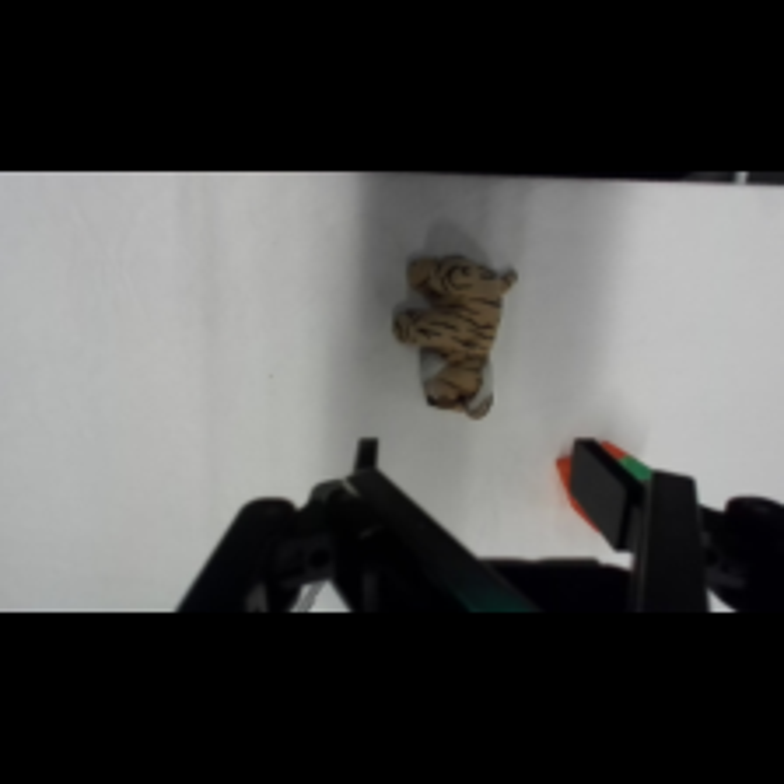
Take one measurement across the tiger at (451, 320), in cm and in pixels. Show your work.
Real size ≈ 12.2 cm
Opposite edges: (435, 403), (463, 259)
Apparent size = √((463 − 435)² + (403 − 259)²) = 147 px
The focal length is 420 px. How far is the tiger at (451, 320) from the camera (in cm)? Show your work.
Depth = focal length × real size ÷ apparent size = 420 × 12.2 ÷ 147 = 34.9 cm
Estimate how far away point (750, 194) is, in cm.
38.5
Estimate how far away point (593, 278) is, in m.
0.394
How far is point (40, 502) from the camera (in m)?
0.415
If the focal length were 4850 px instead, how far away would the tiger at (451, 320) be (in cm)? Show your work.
Depth = focal length × real size ÷ apparent size = 4850 × 12.2 ÷ 147 = 402.5 cm
